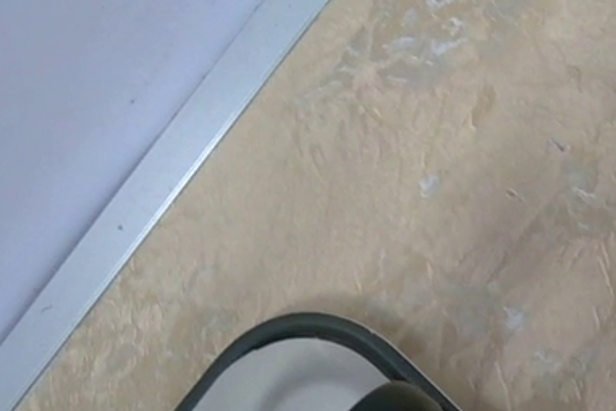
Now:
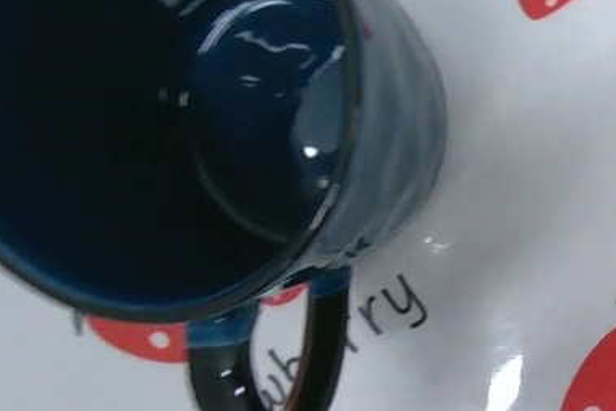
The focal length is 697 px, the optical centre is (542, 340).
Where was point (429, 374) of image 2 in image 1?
out of view
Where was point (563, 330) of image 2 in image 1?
out of view
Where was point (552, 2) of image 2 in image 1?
out of view
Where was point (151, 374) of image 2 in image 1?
out of view
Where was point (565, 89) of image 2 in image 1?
out of view
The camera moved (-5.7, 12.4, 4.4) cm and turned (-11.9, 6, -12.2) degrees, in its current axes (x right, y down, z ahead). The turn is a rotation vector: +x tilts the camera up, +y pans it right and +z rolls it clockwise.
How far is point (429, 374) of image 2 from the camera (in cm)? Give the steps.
Same point in image 1: out of view, so can't triangulate
Estimated depth: about 21.6 cm
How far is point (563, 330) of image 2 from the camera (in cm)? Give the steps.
Same point in image 1: out of view, so can't triangulate
Estimated depth: about 21.0 cm
